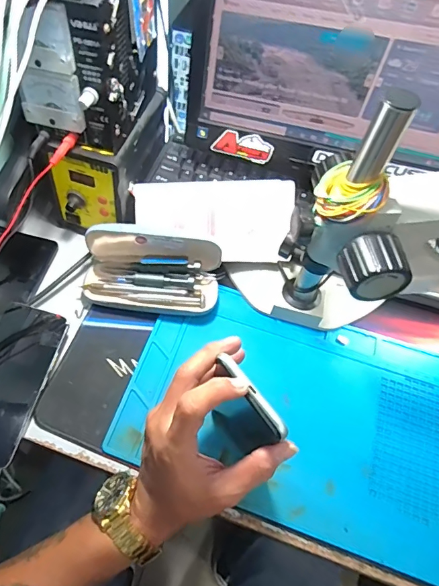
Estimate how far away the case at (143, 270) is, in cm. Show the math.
Edge pixels: (85, 244), (221, 257)
Physical span ~ 16.2 cm
Apparent span = sqrt((221 - 85)**2 + (257 - 244)**2) = 137 px
Focal length ~ 430 px
Depth = focal length * physical span / apparent span = 430 * 16.2 / 137 = 50.8 cm
